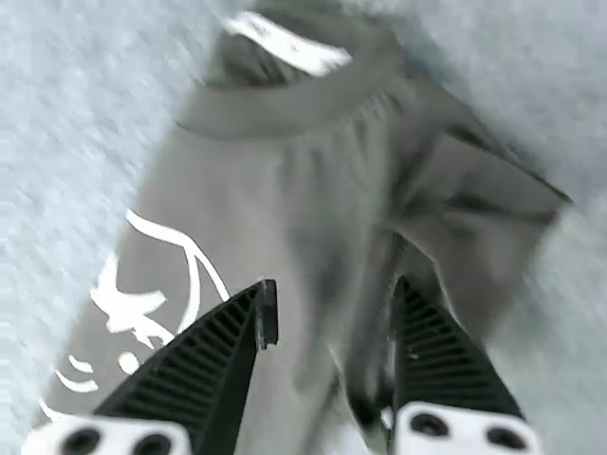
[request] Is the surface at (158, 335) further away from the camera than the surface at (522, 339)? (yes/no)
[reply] yes
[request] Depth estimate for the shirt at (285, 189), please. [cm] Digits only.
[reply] 17.2
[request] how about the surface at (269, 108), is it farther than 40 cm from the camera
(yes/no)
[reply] no
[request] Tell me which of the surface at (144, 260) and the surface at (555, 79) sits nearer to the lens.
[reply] surface at (555, 79)
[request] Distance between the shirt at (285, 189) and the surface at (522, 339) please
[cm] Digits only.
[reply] 12.8
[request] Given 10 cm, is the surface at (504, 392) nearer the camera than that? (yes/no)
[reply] yes
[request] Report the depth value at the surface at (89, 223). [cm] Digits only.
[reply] 22.5
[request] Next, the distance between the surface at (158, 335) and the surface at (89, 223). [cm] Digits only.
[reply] 6.8
